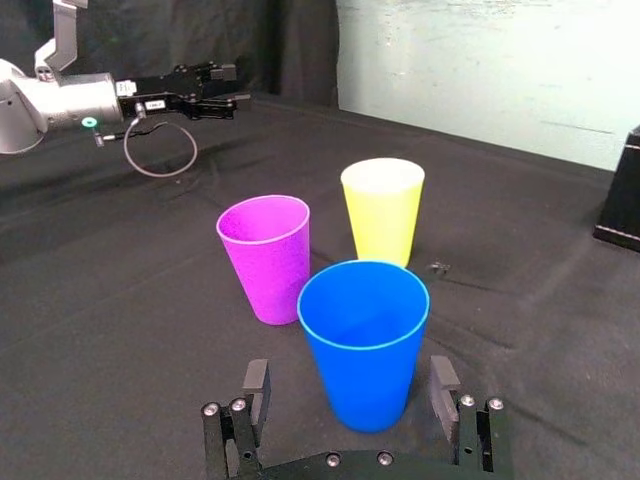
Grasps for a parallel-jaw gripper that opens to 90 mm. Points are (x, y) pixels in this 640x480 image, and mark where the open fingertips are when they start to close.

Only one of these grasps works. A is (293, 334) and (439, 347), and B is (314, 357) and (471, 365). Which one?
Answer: A

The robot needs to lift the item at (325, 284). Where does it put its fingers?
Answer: [[284, 342], [447, 336]]

